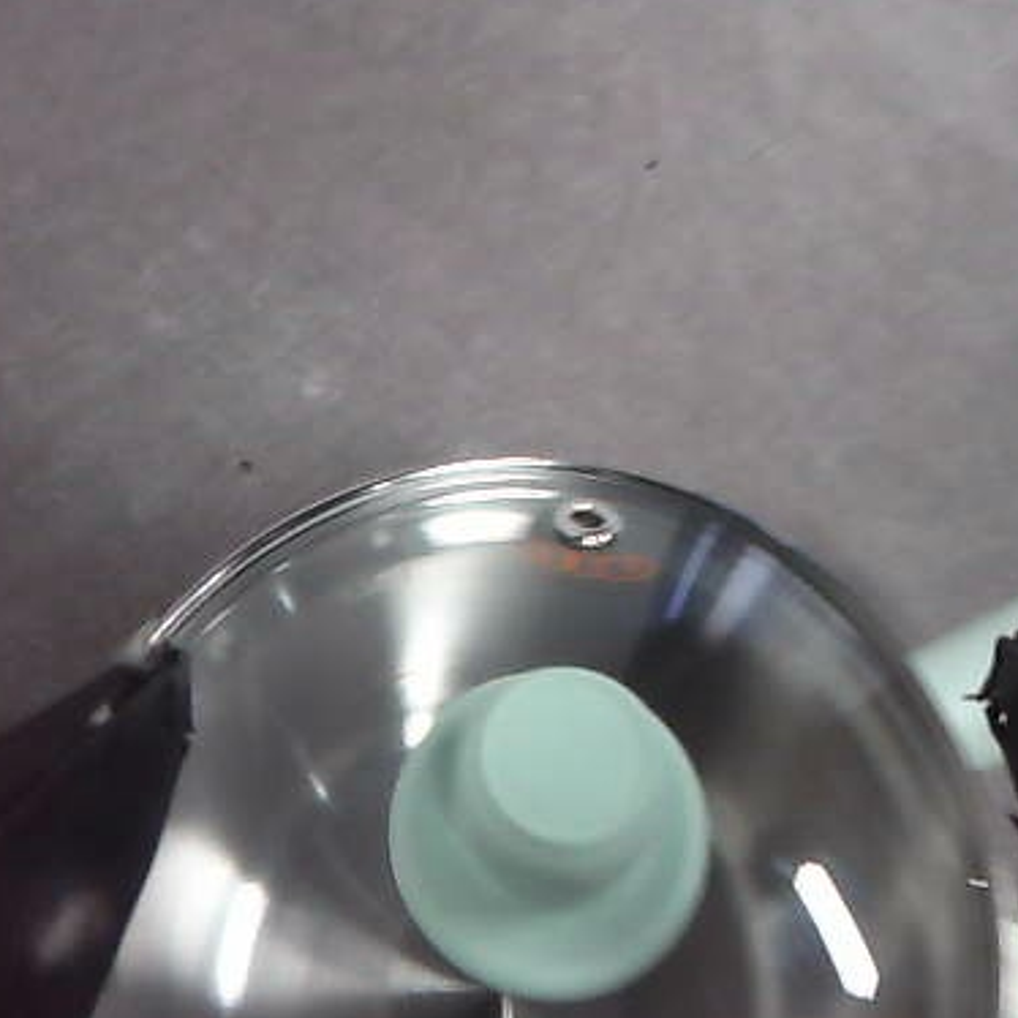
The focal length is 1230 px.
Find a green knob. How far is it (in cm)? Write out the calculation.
Location: (545, 828)
Edges: (434, 721), (667, 954)
Size in the image = √((667 − 434)² + (954 − 721)²) = 330 px
Actual size ≈ 4.9 cm
Depth = focal length × actual size / size in the image = 1230 × 4.9 / 330 = 18.3 cm
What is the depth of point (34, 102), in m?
0.513
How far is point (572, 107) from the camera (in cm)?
55.9
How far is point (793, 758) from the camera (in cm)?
22.9
